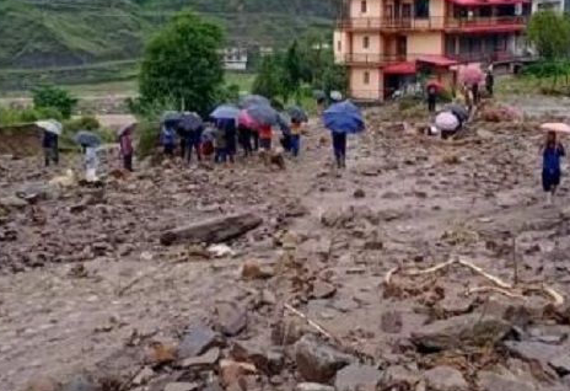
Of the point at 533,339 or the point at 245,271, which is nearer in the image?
the point at 533,339

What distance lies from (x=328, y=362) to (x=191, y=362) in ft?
4.48

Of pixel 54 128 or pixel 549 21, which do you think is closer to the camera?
pixel 54 128

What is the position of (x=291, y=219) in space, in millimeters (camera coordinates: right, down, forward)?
(122, 434, 16105)

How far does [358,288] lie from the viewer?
10685mm

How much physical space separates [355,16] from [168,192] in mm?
32229

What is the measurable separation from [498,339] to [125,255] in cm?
762

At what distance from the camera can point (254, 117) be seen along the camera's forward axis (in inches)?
863

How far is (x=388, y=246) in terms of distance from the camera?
1325 centimetres

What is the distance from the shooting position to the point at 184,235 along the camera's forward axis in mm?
14788

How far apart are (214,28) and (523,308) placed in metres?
31.2

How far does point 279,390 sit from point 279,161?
1442cm

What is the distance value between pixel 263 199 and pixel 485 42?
116 feet

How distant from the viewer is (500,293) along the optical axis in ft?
31.9

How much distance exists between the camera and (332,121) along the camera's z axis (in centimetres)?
2050

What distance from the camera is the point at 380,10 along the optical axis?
4838 centimetres

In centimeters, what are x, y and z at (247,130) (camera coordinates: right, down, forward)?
(-98, -168, 2286)

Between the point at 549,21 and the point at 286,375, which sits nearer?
the point at 286,375

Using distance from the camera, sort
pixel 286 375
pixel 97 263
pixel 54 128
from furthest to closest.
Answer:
pixel 54 128 → pixel 97 263 → pixel 286 375

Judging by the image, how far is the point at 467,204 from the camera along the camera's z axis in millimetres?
17044

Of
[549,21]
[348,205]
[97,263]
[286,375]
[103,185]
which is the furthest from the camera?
[549,21]

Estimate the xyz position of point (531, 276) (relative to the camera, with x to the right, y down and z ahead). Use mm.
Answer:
(2980, 970, 10751)

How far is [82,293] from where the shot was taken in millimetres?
12513
